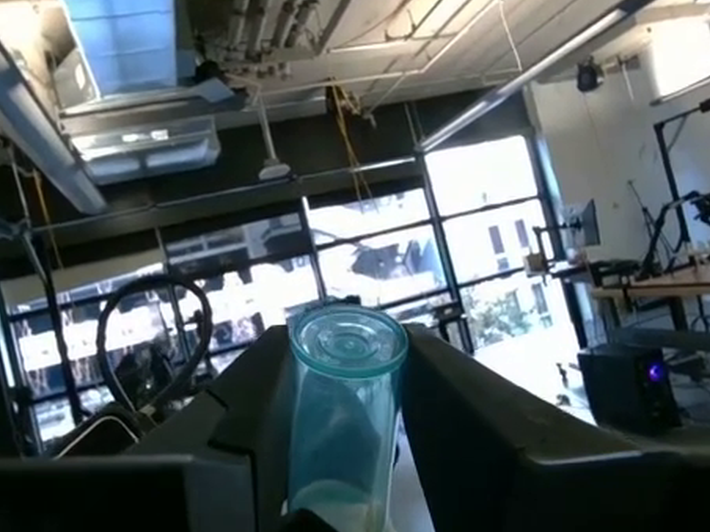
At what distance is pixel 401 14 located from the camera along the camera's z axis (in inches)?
156.26

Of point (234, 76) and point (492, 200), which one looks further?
point (492, 200)

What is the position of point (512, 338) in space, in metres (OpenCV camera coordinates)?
(1.447, 0.669, 4.920)

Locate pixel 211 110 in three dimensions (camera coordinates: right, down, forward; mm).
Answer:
(-1168, -1259, 4078)

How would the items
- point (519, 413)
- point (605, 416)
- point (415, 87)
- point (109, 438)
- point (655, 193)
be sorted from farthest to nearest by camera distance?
1. point (415, 87)
2. point (655, 193)
3. point (605, 416)
4. point (109, 438)
5. point (519, 413)

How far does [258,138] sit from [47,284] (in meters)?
2.34

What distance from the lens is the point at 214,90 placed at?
3.79 meters

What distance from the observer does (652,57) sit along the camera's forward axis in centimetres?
522.5

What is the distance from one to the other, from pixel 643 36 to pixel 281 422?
6.32 m

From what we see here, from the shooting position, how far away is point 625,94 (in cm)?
508.6

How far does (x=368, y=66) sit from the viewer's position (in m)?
4.55

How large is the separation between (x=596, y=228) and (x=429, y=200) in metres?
1.50

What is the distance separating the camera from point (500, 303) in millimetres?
4999

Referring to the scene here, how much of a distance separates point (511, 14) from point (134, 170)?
3.44 meters

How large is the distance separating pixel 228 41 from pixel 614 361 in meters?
3.42

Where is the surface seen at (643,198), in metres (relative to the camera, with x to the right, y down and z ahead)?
(2.441, -0.577, 4.604)

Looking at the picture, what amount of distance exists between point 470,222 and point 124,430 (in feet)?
16.93

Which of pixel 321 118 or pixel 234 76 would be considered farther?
pixel 321 118

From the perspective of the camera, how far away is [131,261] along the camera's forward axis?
4.51 m

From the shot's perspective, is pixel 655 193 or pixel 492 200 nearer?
pixel 655 193

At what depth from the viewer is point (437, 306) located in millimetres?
4967

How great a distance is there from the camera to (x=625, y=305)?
383.2 cm

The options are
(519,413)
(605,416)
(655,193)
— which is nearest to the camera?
(519,413)
